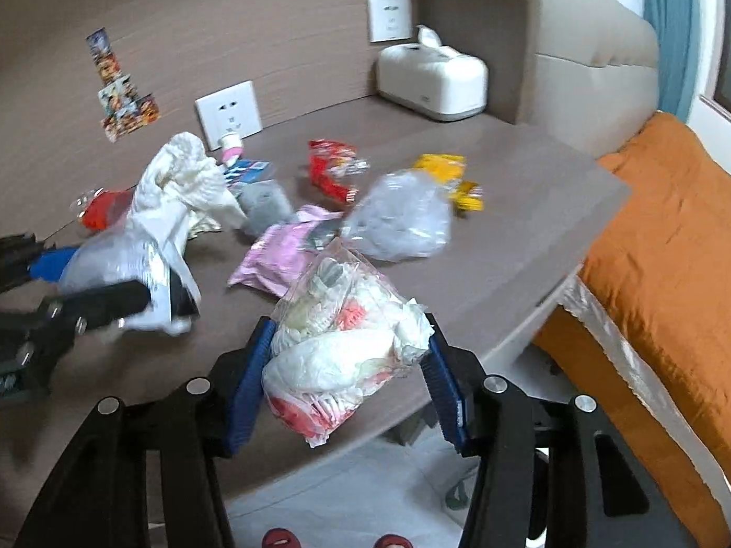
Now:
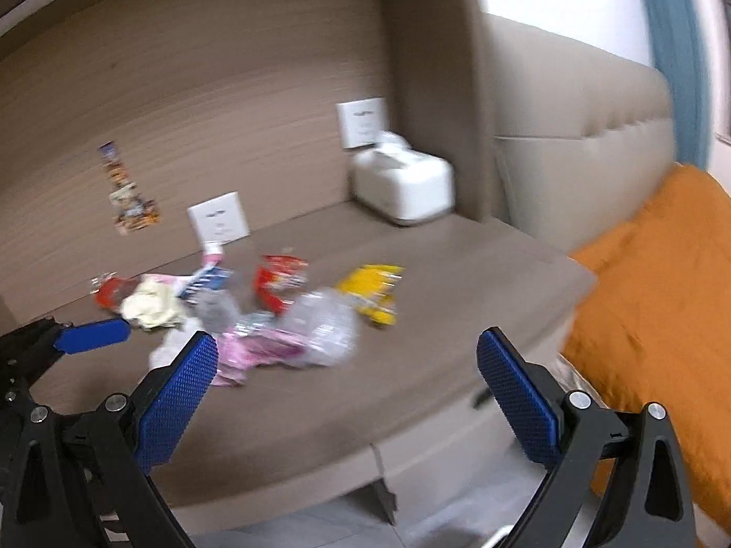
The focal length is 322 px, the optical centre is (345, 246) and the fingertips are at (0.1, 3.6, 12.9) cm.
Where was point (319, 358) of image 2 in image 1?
[418, 249]
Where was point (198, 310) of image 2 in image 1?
[247, 205]
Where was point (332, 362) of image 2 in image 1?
[432, 252]
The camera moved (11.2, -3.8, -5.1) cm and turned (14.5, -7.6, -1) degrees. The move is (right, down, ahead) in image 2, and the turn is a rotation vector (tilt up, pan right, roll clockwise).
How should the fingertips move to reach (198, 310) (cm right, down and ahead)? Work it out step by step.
Match in image 1: (247, 205)
Lens distortion: too large to triangulate
Depth ~ 32.3 cm
Right of the camera ~ -16.2 cm
Down from the camera ~ 7.1 cm
From the fingertips = (right, down, depth) - fingertips = (-16.2, 7.1, 32.3) - (0.1, 3.6, 12.9) = (-16.3, 3.5, 19.4) cm
Between the fingers? no
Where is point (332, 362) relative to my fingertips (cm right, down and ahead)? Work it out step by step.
Match in image 1: (432, 252)
Lens distortion: small
Without the rotation = (432, 252) rotated by (-14.5, 7.6, 1) degrees = (484, 340)
Shift in x = 484 - 332 = 152 px
Pixels from centre = 484 - 345 = 139 px
Depth = (focal length * move right - pixels from centre * move ahead) / shift = (322 * 11.2 - 139 * (-5.1)) / 152 = (3606.4 - (-708.9)) / 152 = 4315.3 / 152 = 28.4 cm
Right of the camera ~ -1.2 cm
Down from the camera ~ 10.7 cm
From the fingertips = (right, down, depth) - fingertips = (-1.2, 10.7, 28.4) - (0.1, 3.6, 12.9) = (-1.3, 7.1, 15.5) cm
Between the fingers? no
